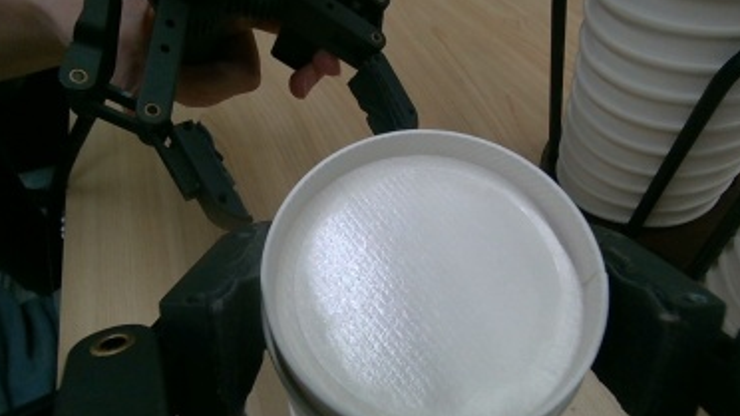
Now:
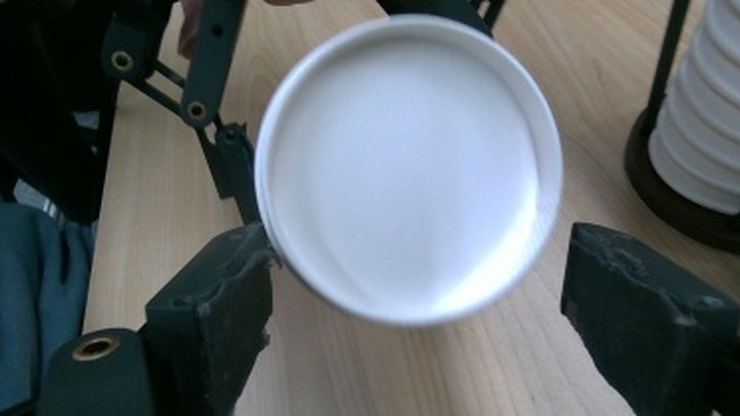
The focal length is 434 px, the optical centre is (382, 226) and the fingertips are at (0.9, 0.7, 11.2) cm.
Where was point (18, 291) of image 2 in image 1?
out of view
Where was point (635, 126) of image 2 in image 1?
[544, 152]
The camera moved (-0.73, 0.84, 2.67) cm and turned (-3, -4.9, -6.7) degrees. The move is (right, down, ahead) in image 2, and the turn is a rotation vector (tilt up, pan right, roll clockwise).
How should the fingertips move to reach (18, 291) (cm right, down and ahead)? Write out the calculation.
In image 1: out of view, so can't triangulate
Depth ≈ 25.2 cm
Right of the camera ≈ -21.4 cm
Down from the camera ≈ 3.8 cm
From the fingertips = (right, down, depth) - fingertips = (-21.4, 3.8, 25.2) - (0.9, 0.7, 11.2) = (-22.3, 3.1, 14.0) cm
Is that point where the fingertips would close? no
